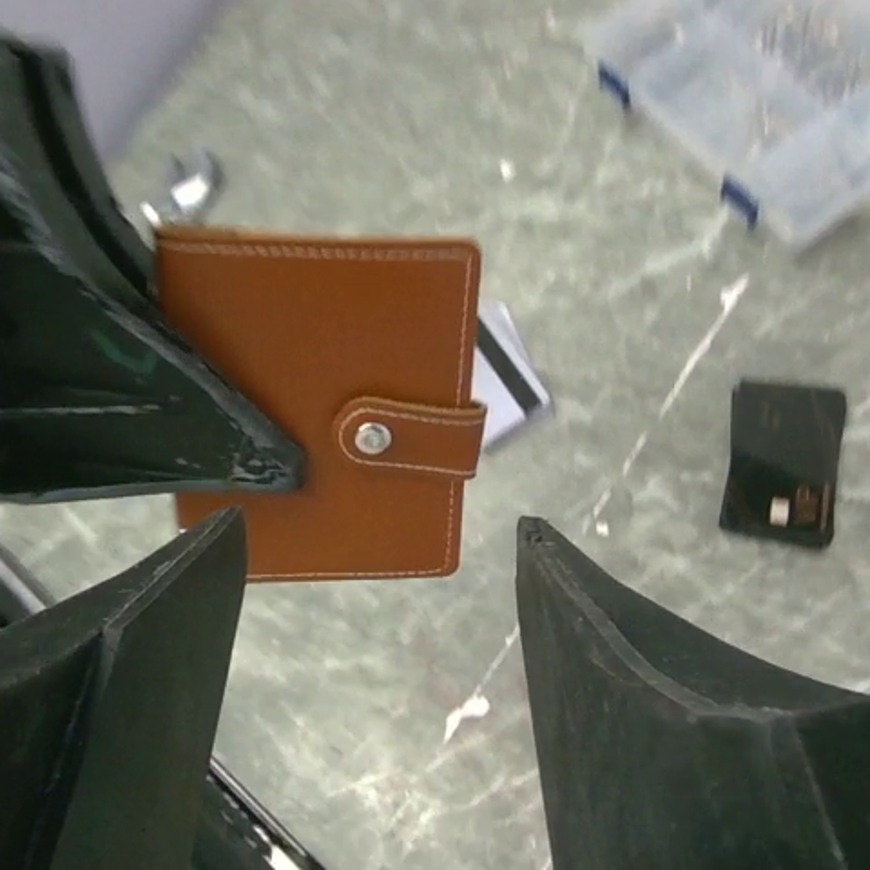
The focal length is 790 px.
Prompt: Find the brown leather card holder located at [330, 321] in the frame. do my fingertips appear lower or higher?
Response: Lower.

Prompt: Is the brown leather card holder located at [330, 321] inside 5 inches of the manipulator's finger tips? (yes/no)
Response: Yes.

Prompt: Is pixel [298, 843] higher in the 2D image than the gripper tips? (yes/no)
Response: No.

